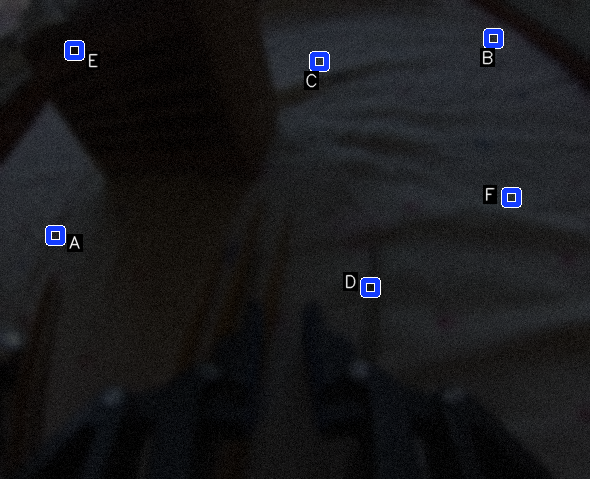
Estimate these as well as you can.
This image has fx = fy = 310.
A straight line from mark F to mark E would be 265 millimeters long.
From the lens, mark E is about 122 millimeters away.
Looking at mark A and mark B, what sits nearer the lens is mark A.
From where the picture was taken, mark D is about 136 millimeters away.
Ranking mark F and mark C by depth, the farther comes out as mark C.
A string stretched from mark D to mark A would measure 231 millimeters.
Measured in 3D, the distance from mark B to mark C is 232 millimeters.
